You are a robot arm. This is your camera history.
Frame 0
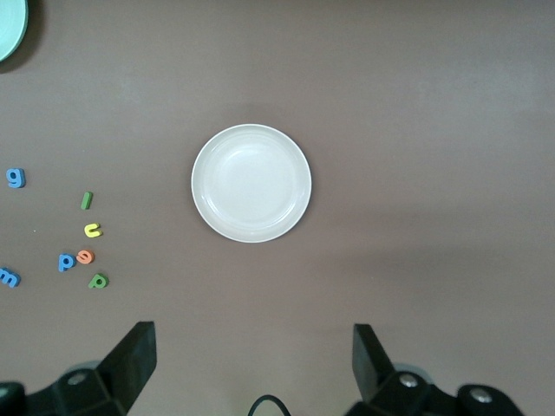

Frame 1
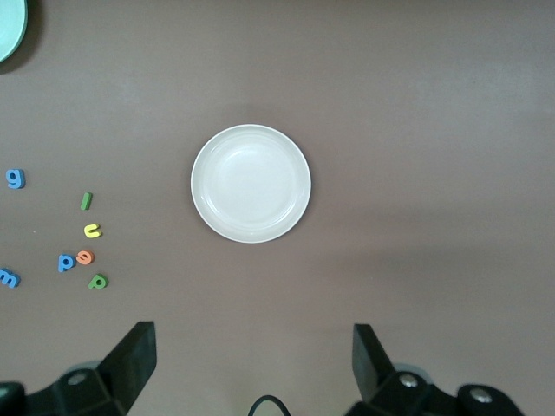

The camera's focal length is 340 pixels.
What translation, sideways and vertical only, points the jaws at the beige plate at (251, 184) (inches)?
1.3 left and 2.1 up
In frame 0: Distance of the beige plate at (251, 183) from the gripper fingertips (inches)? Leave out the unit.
16.8
